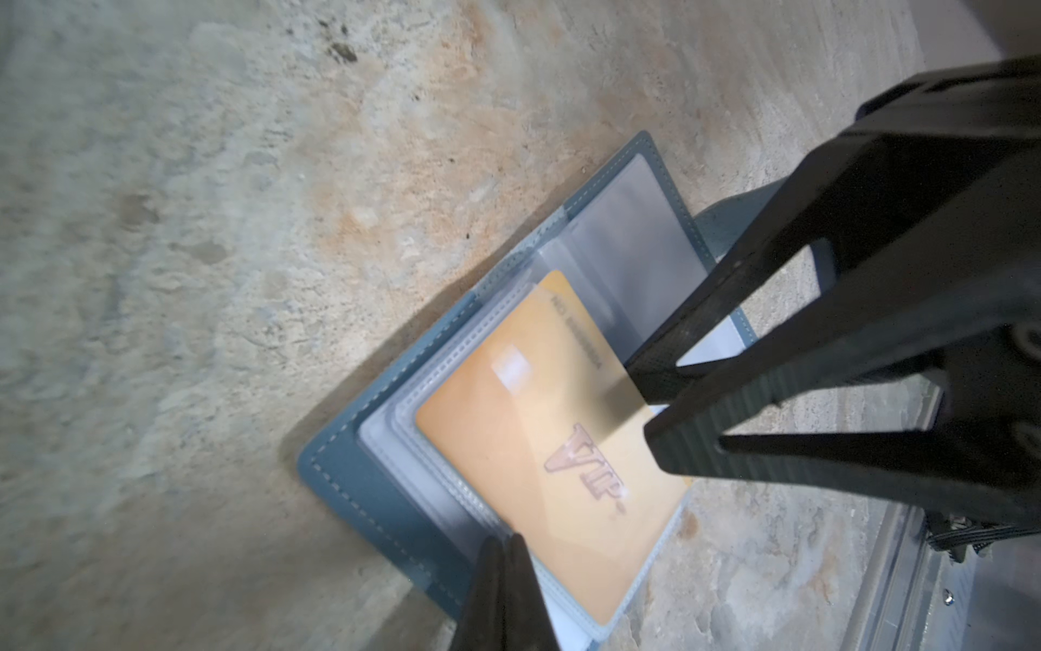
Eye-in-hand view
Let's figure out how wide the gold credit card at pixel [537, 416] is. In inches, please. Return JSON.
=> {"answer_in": 2.1}
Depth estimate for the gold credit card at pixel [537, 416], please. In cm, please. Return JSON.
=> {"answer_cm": 9.9}
